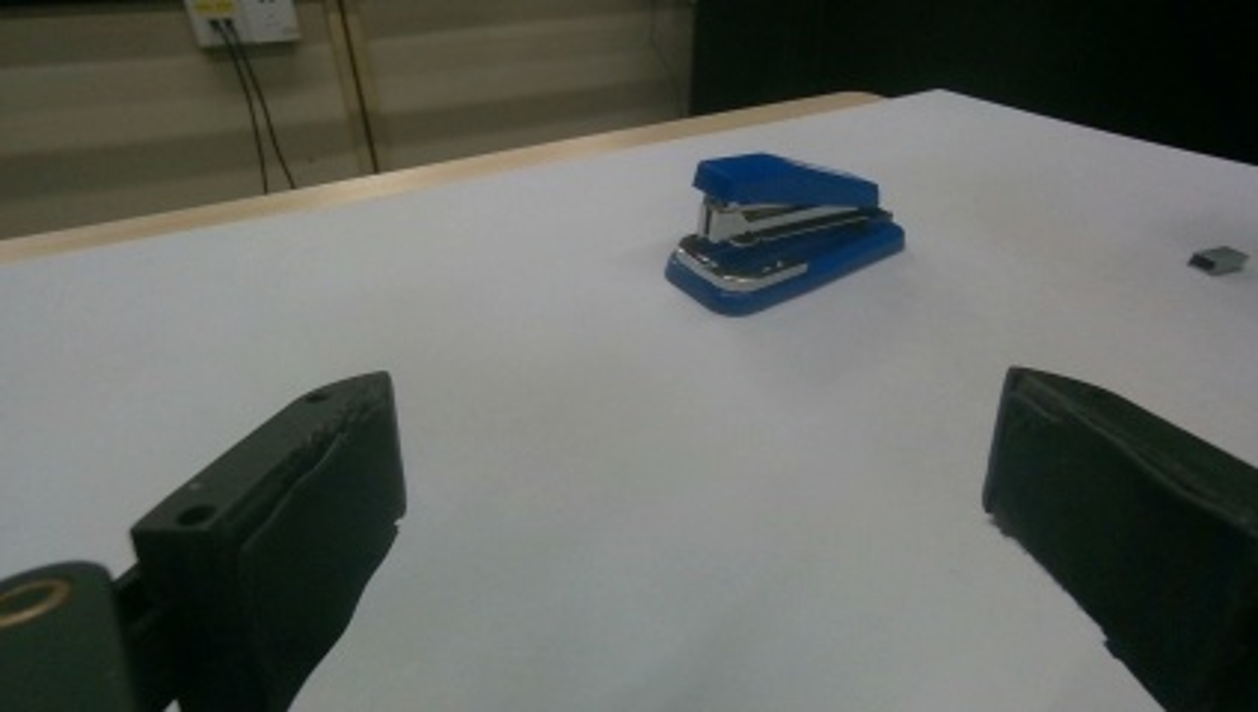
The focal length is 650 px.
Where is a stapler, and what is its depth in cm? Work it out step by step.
Position in the image: (784, 232)
Edges: (771, 304), (807, 166)
Size in the image = sqrt((807 - 771)^2 + (304 - 166)^2) = 143 px
Real size: about 6.7 cm
Depth = focal length * real size / size in the image = 650 * 6.7 / 143 = 30.5 cm
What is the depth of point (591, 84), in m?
1.702
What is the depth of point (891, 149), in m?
0.480
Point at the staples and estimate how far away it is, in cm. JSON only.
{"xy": [1217, 259], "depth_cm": 33.8}
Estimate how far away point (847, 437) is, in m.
0.234
